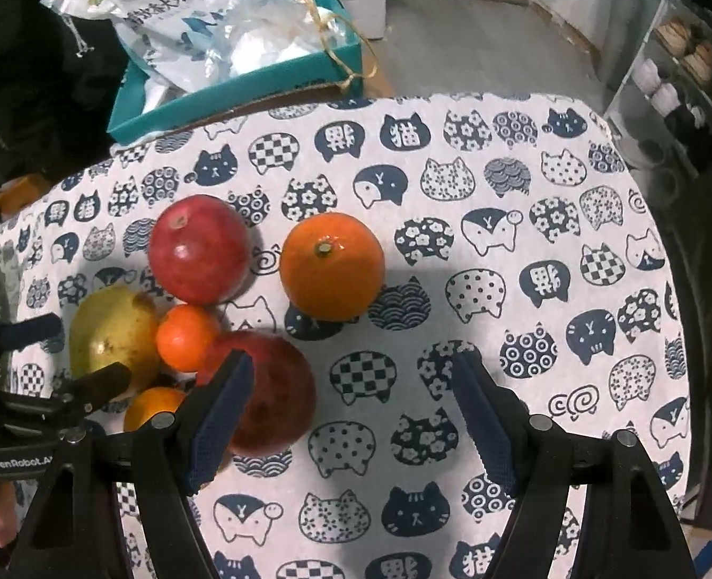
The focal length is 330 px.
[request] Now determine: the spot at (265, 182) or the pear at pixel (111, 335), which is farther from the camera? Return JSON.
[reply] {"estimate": "spot at (265, 182)"}
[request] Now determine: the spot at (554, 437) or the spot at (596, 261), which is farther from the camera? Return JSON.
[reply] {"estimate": "spot at (596, 261)"}
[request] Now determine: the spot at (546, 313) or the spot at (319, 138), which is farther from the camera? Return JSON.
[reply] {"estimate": "spot at (319, 138)"}
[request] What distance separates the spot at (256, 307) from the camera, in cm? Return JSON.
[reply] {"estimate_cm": 21.7}
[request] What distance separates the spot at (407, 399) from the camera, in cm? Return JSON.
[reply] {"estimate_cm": 19.1}
